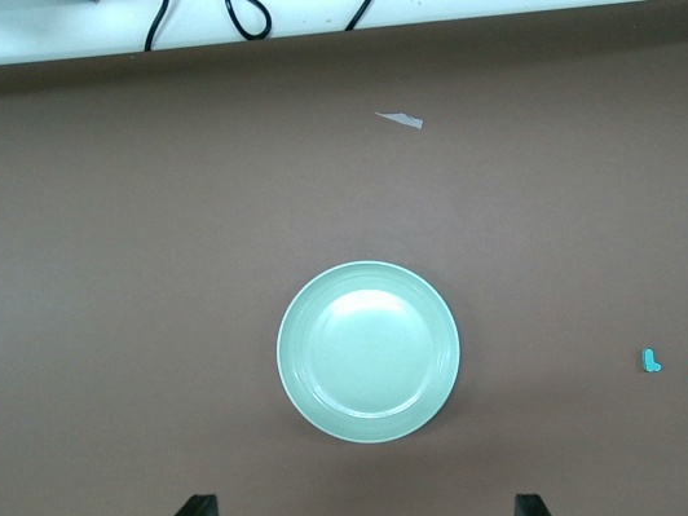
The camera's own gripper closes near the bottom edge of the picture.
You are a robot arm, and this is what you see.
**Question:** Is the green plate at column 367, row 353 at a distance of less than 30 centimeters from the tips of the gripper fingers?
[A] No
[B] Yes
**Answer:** [A]

